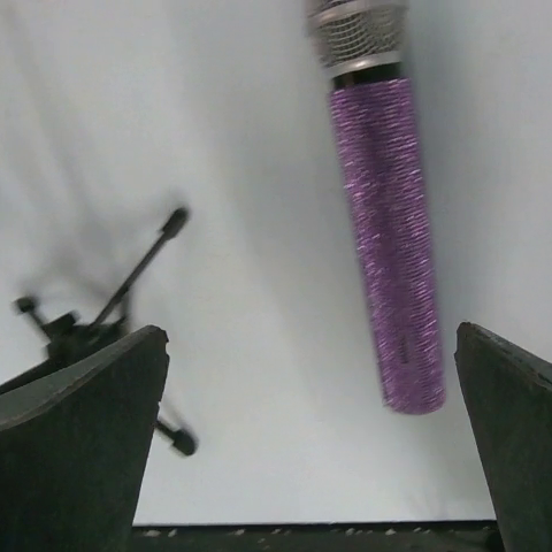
- the purple microphone forward distance from tips along the gripper's axis: 15 cm
- the purple microphone L/R of the gripper: right
